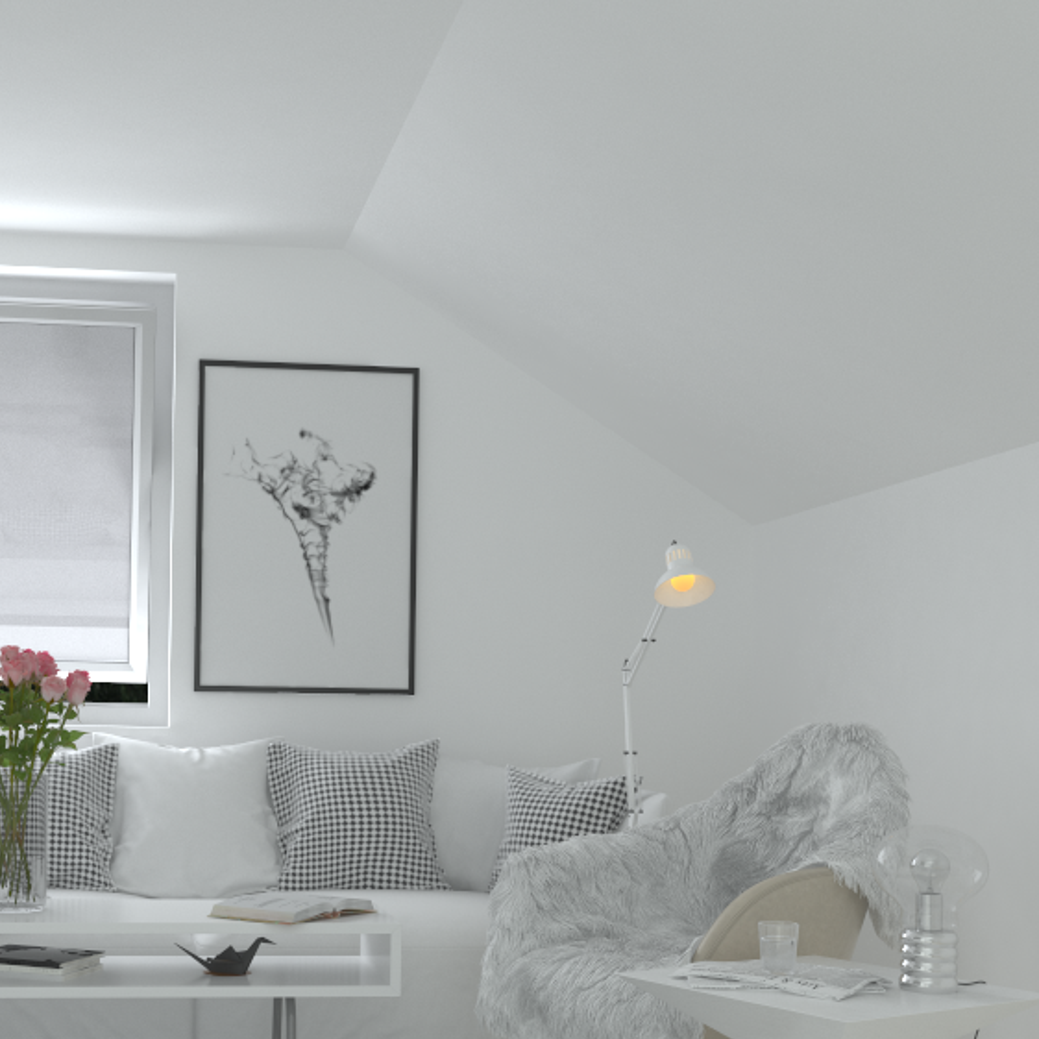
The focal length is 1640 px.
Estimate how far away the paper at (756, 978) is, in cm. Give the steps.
Opposite edges: (678, 966), (894, 983)
True span ≈ 37.1 cm
Span in pixels = √((894 − 678)² + (983 − 966)²) = 217 px
Distance from the camera = focal length × true span ÷ span in pixels = 1640 × 37.1 ÷ 217 = 280.4 cm
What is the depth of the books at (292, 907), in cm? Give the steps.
Opposite edges: (212, 907), (374, 907)
True span ≈ 36.6 cm
Span in pixels = 374 − 212 = 162 px
Distance from the camera = focal length × true span ÷ span in pixels = 1640 × 36.6 ÷ 162 = 370.5 cm
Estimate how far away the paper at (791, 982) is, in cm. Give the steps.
Opposite edges: (688, 982), (889, 984)
True span ≈ 34.4 cm
Span in pixels = √((889 − 688)² + (984 − 982)²) = 201 px
Distance from the camera = focal length × true span ÷ span in pixels = 1640 × 34.4 ÷ 201 = 280.7 cm
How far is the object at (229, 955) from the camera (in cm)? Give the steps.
Opposite edges: (177, 947), (269, 940)
True span ≈ 21.2 cm
Span in pixels = √((269 − 177)² + (947 − 940)²) = 92 px
Distance from the camera = focal length × true span ÷ span in pixels = 1640 × 21.2 ÷ 92 = 377.9 cm
